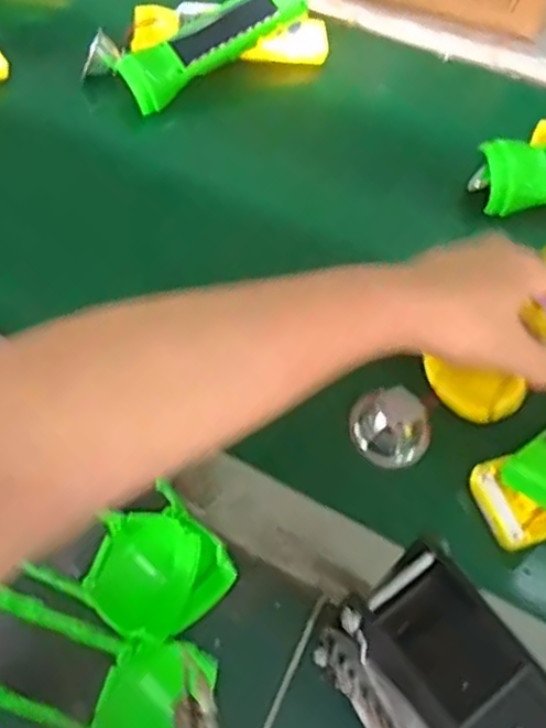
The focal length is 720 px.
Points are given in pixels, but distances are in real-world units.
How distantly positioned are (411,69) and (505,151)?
359mm

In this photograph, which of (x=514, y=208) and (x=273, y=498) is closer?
(x=273, y=498)

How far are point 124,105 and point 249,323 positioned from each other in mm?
347

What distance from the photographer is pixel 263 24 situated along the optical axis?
1.787 ft

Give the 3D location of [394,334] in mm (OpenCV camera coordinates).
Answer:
(55, -15, 340)

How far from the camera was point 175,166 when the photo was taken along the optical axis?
0.58 metres

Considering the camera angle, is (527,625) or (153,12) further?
(153,12)

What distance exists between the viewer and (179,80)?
53.8cm

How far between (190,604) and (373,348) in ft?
0.50

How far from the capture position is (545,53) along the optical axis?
596 millimetres

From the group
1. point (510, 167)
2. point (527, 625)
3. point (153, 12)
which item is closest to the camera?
point (527, 625)

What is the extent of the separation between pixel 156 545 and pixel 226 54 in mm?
382

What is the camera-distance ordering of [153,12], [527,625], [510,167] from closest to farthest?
[527,625]
[510,167]
[153,12]

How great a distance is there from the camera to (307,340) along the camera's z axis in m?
0.30

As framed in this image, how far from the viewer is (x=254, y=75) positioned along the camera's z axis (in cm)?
57.0

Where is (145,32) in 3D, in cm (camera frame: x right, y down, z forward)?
(-10.6, -27.8, 56.3)

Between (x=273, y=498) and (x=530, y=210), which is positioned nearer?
(x=273, y=498)

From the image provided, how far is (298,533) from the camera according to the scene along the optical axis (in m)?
0.40

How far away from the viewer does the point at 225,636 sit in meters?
0.38

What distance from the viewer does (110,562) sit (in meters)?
0.35

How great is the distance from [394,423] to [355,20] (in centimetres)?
39.1

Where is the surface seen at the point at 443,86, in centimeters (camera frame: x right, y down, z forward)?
(19.8, -32.3, 82.1)
